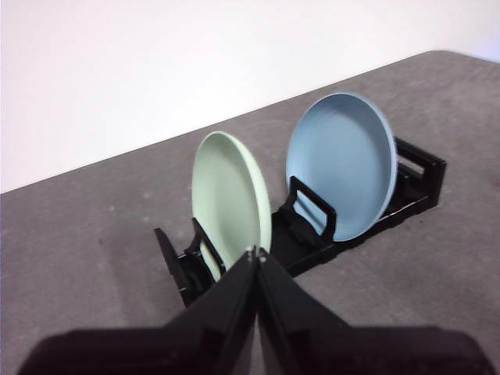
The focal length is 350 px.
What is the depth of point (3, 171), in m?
0.71
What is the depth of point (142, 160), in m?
0.76
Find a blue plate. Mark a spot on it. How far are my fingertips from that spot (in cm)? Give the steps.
Where the fingertips would meet: pixel (258, 273), depth: about 12.3 cm
Blue plate: pixel (342, 155), depth: about 50.2 cm
Ahead = object depth - fingertip depth = 50.2 - 12.3 = 37.9 cm
Right of the fingertips: about 12.1 cm
Down from the fingertips: about -7.5 cm
Total distance = sqrt(ahead^2 + right^2 + down^2) = sqrt(37.9^2 + 12.1^2 + (-7.5)^2) = 40.5 cm
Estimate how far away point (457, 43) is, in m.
1.11
